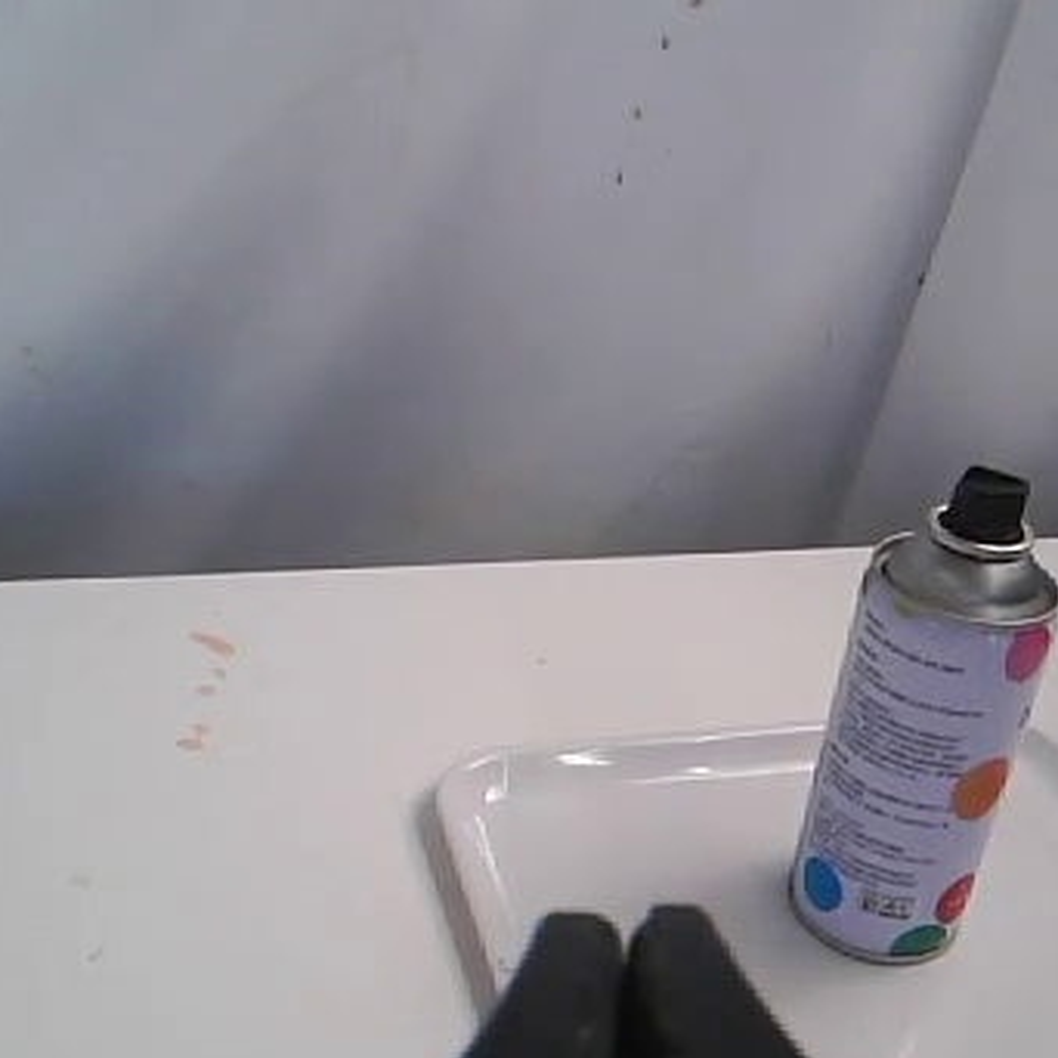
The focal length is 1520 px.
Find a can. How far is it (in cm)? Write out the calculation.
Position in the image: (926, 759)
Endpoints: (837, 688), (1021, 741)
Size in the image = √((1021 - 837)² + (741 - 688)²) = 191 px
Real size ≈ 6.1 cm
Distance from the camera = focal length · real size / size in the image = 1520 · 6.1 / 191 = 48.5 cm
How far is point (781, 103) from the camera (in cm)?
84.0
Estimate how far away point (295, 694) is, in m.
0.640
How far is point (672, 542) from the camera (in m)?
0.972
